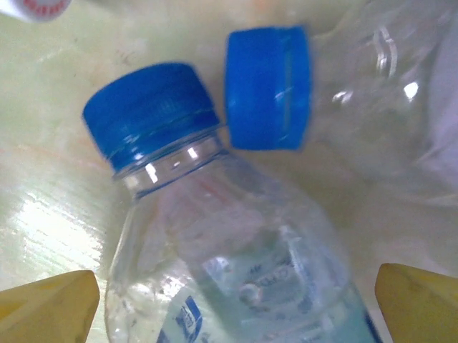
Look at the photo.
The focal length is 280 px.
A graduated filter darkens the photo progressively toward its top edge. Which of the blue-capped bottle located at <230, 257> or the blue cap located at <268, 60> gets darkened more?
Answer: the blue cap
Rotating the picture 90 degrees counterclockwise, which would sit farther right, the blue-capped bottle located at <230, 257> or the blue cap located at <268, 60>?
Answer: the blue-capped bottle
